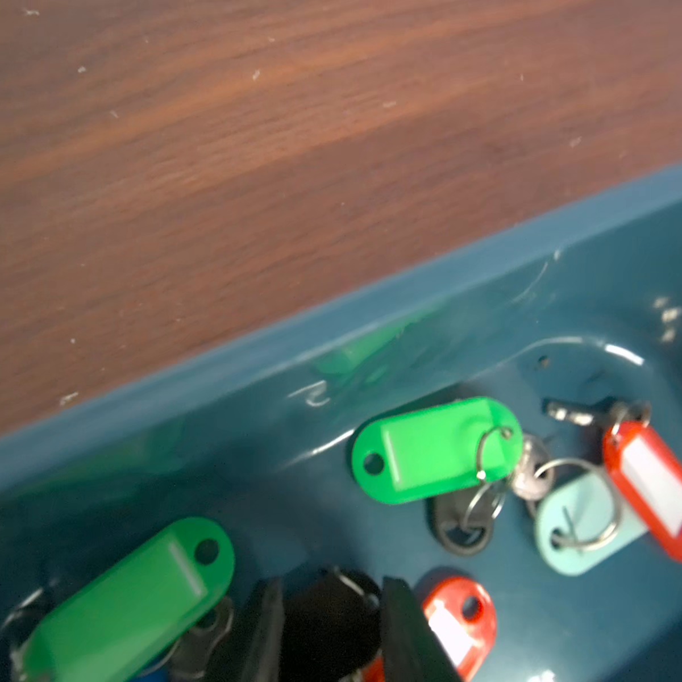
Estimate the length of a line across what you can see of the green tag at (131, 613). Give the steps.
Real span ≈ 2.1 cm
Edge pixels: (102, 574), (160, 652)
Span in the image = sqrt((160 - 102)^2 + (652 - 574)^2) = 97 px
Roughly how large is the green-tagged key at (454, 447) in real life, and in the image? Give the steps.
Real span ≈ 4.9 cm
Edge pixels: (353, 470), (521, 432)
Span in the image = sqrt((521 - 353)^2 + (470 - 432)^2) = 172 px
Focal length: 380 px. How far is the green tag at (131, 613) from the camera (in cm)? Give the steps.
Depth = focal length * real span / span in the image = 380 * 2.1 / 97 = 8.2 cm
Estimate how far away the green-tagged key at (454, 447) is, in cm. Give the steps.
Depth = focal length * real span / span in the image = 380 * 4.9 / 172 = 10.8 cm
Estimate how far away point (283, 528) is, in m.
0.103
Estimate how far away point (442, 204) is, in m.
0.129
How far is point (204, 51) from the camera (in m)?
0.125
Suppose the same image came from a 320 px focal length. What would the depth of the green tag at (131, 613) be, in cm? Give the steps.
Depth = focal length * real span / span in the image = 320 * 2.1 / 97 = 6.9 cm
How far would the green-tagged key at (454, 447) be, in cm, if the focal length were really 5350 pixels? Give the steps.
Depth = focal length * real span / span in the image = 5350 * 4.9 / 172 = 152.4 cm
